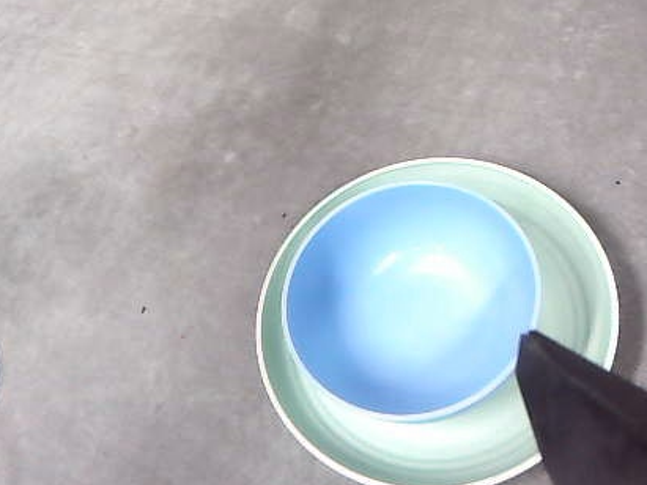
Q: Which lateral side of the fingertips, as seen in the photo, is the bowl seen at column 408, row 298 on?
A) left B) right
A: B)
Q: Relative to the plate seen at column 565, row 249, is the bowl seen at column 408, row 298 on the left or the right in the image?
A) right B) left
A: B)
